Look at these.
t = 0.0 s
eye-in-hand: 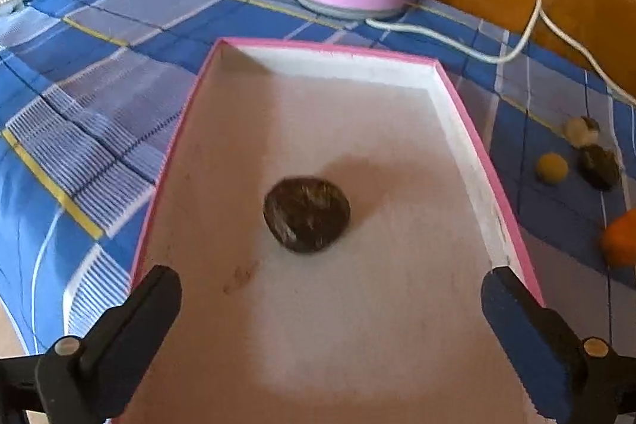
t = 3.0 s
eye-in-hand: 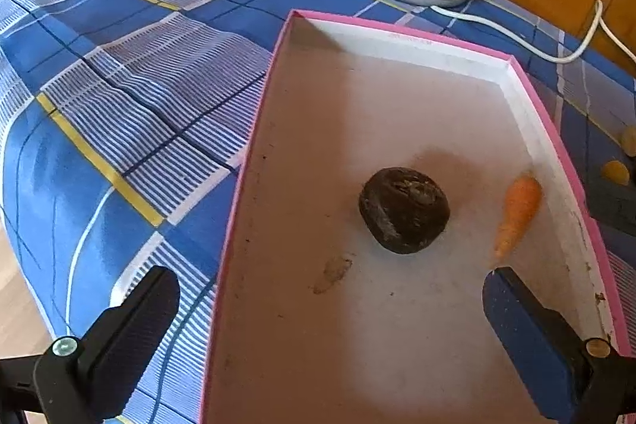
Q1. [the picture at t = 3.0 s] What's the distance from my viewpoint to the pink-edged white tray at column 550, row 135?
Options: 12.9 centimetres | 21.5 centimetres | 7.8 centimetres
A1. 21.5 centimetres

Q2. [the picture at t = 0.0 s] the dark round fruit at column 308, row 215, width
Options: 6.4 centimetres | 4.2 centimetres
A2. 4.2 centimetres

